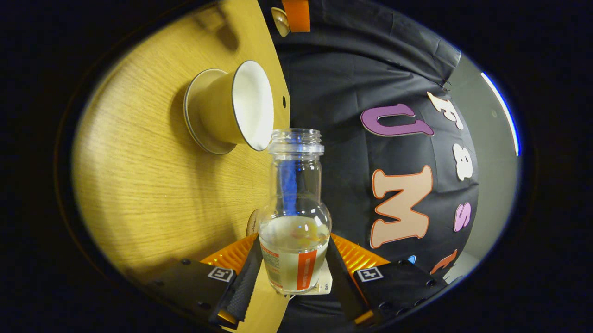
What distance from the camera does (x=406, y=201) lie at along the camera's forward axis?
0.48 meters

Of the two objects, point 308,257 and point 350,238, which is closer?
point 308,257

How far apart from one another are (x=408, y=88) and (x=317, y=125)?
71.7 cm

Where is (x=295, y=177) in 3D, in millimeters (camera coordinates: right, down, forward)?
(-1, 5, 100)

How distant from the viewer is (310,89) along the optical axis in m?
0.67

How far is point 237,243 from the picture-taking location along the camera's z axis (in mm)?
112

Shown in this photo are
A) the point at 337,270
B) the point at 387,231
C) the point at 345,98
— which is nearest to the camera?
the point at 337,270

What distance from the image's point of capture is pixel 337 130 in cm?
60.4

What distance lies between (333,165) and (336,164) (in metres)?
0.01

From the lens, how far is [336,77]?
65.9cm

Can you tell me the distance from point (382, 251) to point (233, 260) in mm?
621

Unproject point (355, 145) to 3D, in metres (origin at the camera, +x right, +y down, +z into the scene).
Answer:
(0.238, -0.116, 0.572)

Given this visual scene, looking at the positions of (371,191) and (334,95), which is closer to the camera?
(371,191)

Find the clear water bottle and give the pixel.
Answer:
(295,217)

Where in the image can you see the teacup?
(232, 108)

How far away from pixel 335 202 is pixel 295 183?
0.48 m

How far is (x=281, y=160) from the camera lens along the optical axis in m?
0.10

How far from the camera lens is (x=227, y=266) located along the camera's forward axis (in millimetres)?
74

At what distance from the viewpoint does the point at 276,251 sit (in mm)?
96
